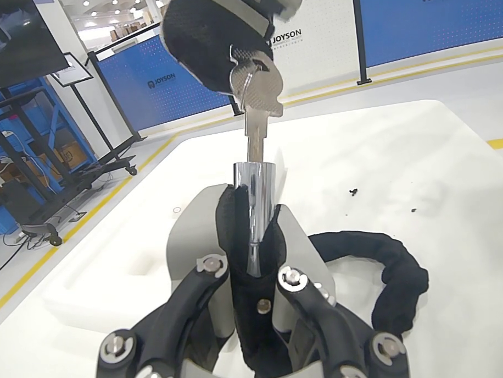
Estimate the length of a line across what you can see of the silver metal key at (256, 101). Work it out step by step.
Actual size ≈ 5.2 cm
Endpoints: (256, 51), (256, 162)
Apparent size = 162 − 51 = 111 px
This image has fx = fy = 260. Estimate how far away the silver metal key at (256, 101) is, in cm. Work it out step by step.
Distance = focal length × actual size / apparent size = 260 × 5.2 / 111 = 12.2 cm
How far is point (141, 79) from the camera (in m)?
3.16
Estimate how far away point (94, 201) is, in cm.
229.5
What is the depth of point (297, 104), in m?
2.76
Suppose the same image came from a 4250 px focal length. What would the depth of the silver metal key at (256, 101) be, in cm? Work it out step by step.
Distance = focal length × actual size / apparent size = 4250 × 5.2 / 111 = 199.1 cm
